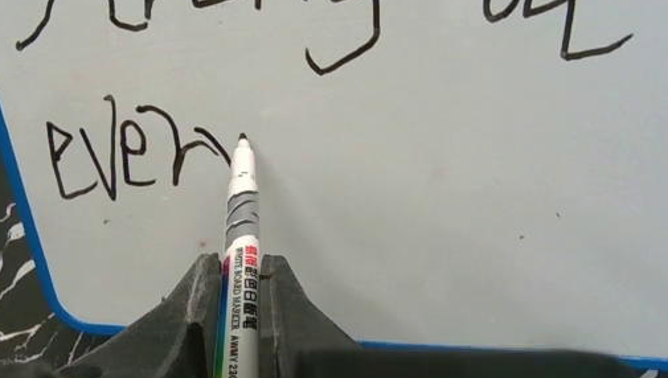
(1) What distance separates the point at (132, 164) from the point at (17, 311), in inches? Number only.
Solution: 5.7
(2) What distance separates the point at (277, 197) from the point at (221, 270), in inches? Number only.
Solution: 3.5
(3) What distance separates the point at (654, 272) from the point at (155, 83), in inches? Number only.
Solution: 7.8
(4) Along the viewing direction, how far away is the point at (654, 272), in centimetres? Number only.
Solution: 22.3
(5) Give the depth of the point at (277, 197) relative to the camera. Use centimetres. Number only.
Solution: 22.7
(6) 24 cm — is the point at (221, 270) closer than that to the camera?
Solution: Yes.
